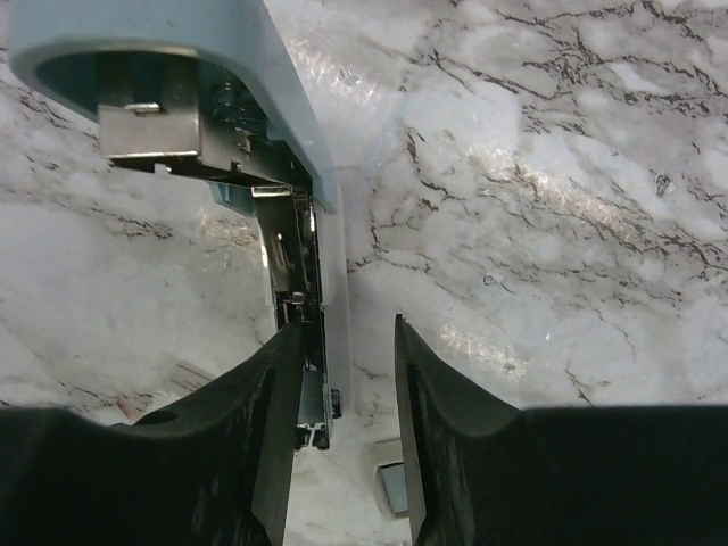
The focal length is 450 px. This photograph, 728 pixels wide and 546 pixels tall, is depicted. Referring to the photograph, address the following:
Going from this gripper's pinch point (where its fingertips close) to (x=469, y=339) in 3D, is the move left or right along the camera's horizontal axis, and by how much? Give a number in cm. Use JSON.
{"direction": "right", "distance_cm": 4.7}

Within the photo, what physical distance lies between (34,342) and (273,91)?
180mm

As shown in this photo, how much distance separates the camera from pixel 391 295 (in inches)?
6.82

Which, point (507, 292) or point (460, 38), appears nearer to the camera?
point (460, 38)

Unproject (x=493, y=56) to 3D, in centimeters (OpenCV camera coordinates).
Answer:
(4.2, -7.4, 14.9)

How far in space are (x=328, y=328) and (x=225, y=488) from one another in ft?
0.36

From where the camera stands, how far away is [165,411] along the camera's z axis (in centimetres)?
7.9

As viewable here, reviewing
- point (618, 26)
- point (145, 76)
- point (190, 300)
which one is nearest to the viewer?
point (145, 76)

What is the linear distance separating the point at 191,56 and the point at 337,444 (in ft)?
0.57

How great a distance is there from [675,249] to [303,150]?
15.1 cm

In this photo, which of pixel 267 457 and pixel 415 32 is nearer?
pixel 267 457

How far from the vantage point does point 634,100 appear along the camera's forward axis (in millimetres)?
152

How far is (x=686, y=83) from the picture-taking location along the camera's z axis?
150 mm

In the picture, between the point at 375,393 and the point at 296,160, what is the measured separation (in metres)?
0.11

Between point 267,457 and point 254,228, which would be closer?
point 267,457

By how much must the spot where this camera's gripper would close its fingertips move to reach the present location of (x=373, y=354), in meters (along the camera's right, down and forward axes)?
(0.009, 0.012, 0.031)

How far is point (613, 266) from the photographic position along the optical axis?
0.551 feet

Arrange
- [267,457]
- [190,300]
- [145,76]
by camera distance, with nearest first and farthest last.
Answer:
[145,76]
[267,457]
[190,300]

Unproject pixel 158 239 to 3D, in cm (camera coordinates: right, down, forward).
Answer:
(-7.9, -1.4, 17.0)

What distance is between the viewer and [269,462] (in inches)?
3.72

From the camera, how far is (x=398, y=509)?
0.611 feet

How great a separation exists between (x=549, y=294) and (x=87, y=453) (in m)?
0.16

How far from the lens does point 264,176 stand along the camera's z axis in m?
0.09

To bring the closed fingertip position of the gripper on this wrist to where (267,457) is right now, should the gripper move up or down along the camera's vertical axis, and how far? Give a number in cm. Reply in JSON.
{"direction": "down", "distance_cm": 1.9}

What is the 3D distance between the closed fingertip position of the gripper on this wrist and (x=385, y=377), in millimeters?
43

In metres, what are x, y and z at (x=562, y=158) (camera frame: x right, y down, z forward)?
(0.069, -0.041, 0.158)

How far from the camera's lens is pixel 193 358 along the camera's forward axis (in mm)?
183
